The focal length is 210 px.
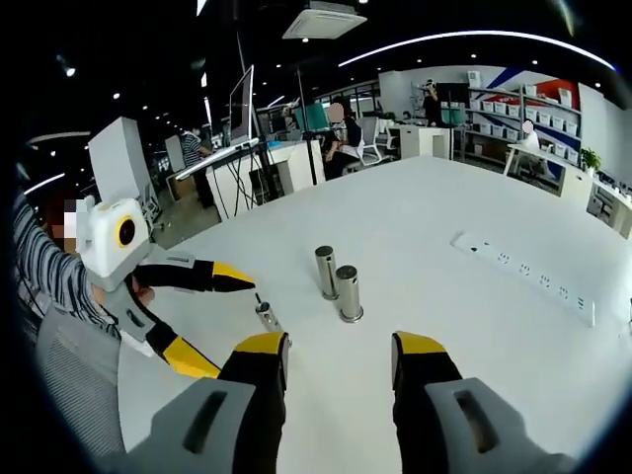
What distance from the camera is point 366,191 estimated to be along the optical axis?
528 mm

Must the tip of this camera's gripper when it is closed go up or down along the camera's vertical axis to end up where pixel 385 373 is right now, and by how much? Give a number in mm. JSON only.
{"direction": "down", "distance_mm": 55}

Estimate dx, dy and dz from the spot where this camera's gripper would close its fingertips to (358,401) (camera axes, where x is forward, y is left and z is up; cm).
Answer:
(1.1, -2.1, -7.1)

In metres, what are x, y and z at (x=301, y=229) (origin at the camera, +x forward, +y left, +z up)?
(0.399, 0.052, 0.024)

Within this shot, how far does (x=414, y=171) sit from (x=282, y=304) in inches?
24.65

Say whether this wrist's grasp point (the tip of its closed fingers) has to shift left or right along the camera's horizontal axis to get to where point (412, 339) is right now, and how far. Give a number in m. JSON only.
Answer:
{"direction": "right", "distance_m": 0.038}

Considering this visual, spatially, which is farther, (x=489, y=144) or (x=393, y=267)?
(x=489, y=144)

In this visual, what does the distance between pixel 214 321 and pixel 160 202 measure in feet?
16.86

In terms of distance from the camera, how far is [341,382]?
15.5 centimetres

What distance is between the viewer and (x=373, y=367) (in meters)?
0.16

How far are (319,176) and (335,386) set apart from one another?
2.17 meters

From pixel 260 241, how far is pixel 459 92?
409.6cm

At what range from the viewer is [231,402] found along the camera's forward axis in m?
0.05

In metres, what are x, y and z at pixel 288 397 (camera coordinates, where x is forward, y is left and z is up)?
(0.146, 0.035, -0.137)

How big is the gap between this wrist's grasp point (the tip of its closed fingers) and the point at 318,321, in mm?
97

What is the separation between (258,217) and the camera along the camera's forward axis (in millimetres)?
479

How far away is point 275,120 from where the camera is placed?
4094 mm

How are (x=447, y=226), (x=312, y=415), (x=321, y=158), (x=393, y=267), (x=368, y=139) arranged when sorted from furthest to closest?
(x=368, y=139), (x=321, y=158), (x=447, y=226), (x=393, y=267), (x=312, y=415)

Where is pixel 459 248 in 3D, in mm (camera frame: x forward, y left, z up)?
(282, -205, -9)

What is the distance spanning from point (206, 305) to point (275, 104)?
506.5 centimetres

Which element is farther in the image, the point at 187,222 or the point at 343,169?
the point at 187,222

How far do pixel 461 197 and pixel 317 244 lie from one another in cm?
37.5

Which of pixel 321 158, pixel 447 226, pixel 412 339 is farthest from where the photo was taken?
pixel 321 158

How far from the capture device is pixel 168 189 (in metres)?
3.77

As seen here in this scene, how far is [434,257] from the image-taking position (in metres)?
0.28

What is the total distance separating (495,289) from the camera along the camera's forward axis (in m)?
0.20

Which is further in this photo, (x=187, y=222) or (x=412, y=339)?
(x=187, y=222)
